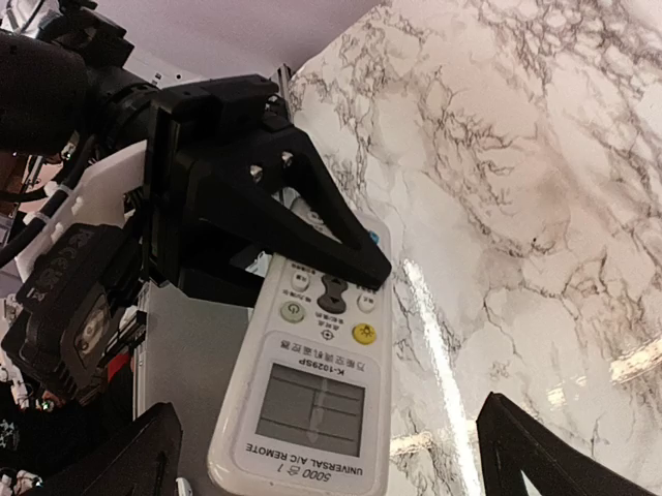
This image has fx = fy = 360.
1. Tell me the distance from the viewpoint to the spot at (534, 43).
About 0.276 m
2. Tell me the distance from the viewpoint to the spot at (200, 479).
About 0.408 m
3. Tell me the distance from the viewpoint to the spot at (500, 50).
About 0.305 m
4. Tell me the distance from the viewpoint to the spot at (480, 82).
About 0.312 m
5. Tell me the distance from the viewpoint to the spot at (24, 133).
About 0.110 m
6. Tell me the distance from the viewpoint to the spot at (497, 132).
About 0.284 m
